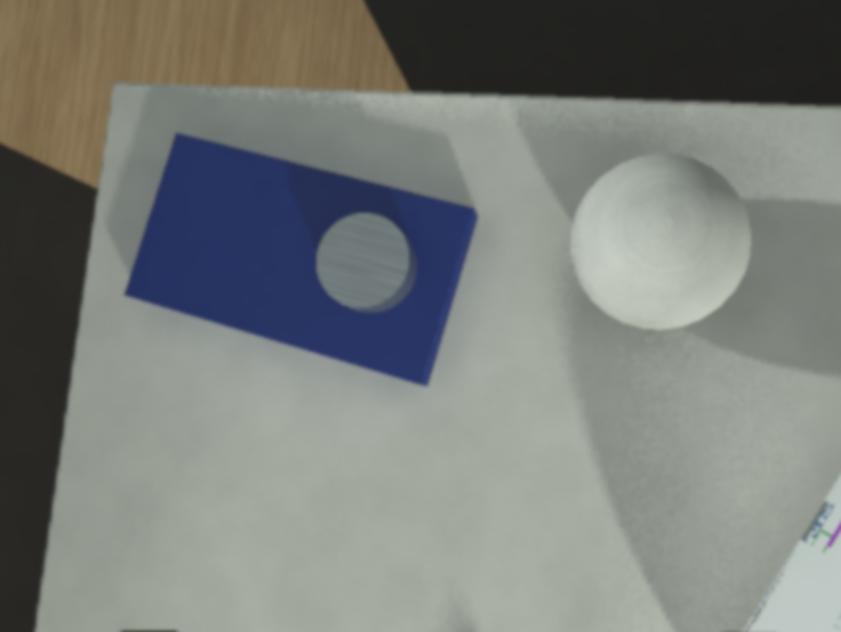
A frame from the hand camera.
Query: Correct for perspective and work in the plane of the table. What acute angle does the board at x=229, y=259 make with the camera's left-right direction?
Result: 17°
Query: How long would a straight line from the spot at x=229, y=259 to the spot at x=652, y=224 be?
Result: 157 millimeters
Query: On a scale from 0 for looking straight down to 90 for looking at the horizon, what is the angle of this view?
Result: 13°
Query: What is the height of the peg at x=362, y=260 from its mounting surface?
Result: 14 millimeters
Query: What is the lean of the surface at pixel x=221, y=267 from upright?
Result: 90°
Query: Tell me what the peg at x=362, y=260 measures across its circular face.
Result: 33 millimeters
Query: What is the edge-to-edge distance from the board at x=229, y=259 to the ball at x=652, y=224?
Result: 39 millimeters
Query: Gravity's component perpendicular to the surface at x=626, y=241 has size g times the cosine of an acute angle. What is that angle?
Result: 26°
